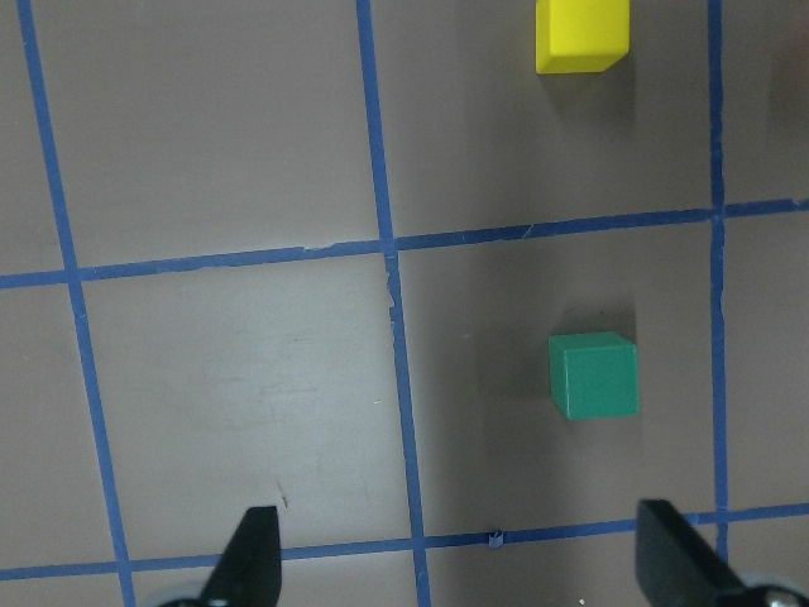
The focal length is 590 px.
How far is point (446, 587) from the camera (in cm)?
47.4
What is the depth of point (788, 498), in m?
0.46
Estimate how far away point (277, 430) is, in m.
0.46
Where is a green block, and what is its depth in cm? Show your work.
Position in the image: (594, 376)
Edges: (550, 377), (637, 373)
Apparent size = √((637 − 550)² + (377 − 373)²) = 87 px
Physical size ≈ 6.0 cm
Depth = focal length × physical size / apparent size = 590 × 6.0 / 87 = 40.7 cm
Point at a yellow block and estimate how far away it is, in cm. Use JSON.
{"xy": [580, 33], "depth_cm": 36.5}
